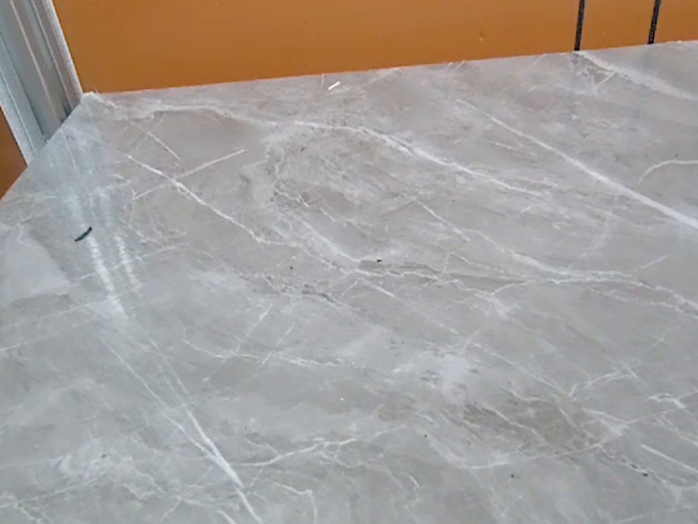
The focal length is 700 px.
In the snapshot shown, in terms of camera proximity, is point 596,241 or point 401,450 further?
point 596,241

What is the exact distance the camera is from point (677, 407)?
0.728 feet

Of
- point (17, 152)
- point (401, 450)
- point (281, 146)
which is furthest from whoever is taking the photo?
point (17, 152)

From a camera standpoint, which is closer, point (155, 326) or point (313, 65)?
point (155, 326)

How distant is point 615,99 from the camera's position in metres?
0.373

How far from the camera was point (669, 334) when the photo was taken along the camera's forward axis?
247mm

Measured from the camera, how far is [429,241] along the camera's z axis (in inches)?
11.99

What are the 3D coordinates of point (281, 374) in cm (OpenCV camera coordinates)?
(-2.6, 3.9, 25.2)

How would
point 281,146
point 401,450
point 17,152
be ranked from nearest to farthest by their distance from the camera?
point 401,450 < point 281,146 < point 17,152

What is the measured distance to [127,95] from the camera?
469 millimetres

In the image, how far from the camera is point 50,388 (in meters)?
0.261

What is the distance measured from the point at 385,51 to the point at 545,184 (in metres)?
0.168

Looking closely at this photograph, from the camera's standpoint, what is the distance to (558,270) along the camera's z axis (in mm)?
278

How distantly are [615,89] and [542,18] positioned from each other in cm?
7.5

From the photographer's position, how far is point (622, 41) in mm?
436

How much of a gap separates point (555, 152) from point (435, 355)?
0.438 feet

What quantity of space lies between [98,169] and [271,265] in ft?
0.488

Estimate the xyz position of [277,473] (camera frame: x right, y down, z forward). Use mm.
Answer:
(-24, 64, 218)

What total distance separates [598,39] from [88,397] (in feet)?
1.112

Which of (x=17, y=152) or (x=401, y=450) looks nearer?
(x=401, y=450)

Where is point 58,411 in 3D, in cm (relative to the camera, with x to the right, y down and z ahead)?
(-11.0, 5.3, 25.0)

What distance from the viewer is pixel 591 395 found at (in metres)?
0.230

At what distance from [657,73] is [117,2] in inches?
12.43
